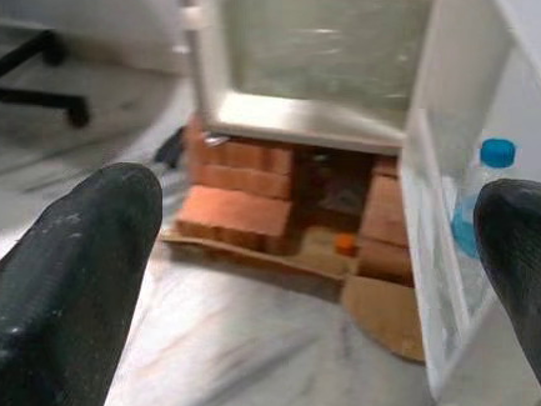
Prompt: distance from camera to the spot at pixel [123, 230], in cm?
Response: About 8.0 cm.

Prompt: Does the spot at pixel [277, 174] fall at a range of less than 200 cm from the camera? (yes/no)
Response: Yes.

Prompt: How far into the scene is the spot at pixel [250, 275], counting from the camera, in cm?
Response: About 96.2 cm.

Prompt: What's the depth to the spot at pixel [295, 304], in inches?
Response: About 36.4 in.

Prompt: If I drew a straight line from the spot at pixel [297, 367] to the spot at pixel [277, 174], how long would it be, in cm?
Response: About 34.3 cm.

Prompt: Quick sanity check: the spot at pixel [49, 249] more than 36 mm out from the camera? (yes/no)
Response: Yes.

